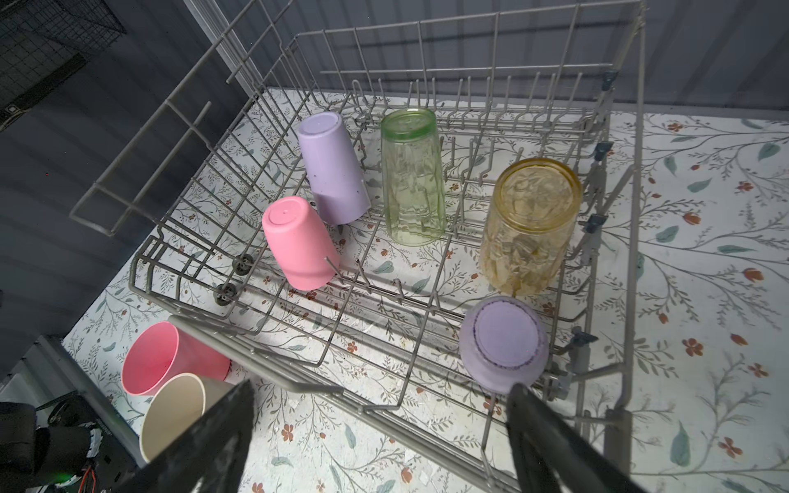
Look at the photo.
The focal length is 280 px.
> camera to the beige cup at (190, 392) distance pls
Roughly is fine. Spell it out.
thirty-two centimetres
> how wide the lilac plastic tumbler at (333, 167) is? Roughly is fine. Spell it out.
seven centimetres
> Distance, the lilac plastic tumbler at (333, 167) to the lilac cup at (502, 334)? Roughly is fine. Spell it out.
twenty-six centimetres
